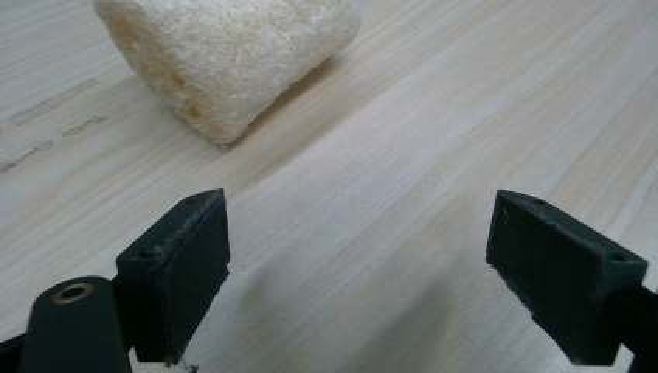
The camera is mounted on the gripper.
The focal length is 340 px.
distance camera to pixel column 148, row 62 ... 12.3 centimeters
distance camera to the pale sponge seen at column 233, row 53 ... 10.8 centimeters
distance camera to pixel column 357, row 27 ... 14.3 centimeters
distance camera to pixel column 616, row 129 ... 15.1 centimeters
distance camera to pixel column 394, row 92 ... 16.2 centimeters
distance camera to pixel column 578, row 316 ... 6.6 centimeters
